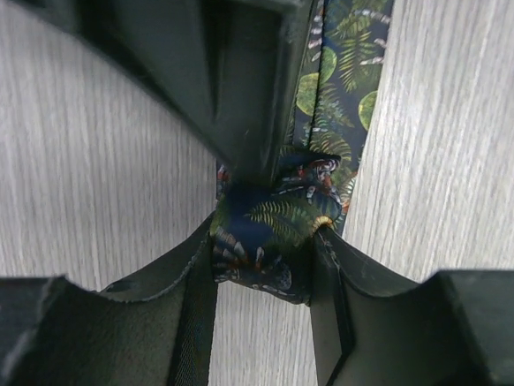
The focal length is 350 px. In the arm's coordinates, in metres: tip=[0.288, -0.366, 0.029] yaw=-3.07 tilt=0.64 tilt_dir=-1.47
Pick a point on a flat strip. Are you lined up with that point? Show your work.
Flat strip: pixel (344, 59)
Going straight down, the gripper lands at: (266, 218)
Error right in the image ≈ 0.031 m
Error up in the image ≈ 0.065 m
Image right, in the arm's axes = (cos(yaw), sin(yaw)) = (cos(-3.07), sin(-3.07)) = (-0.997, -0.072)
Image up, in the arm's axes = (-sin(yaw), cos(yaw)) = (0.072, -0.997)
Move = error right × image right + error up × image up = 0.031 × (-0.997, -0.072) + 0.065 × (0.072, -0.997) = (-0.026, -0.067) m
New position = tip + move = (0.288, -0.366) + (-0.026, -0.067) = (0.262, -0.433) m
Length of the move = √((-0.026)² + (-0.067)²) = 0.072 m
Lined up (within 0.02 m)? 0.072 ≥ 0.02, so no
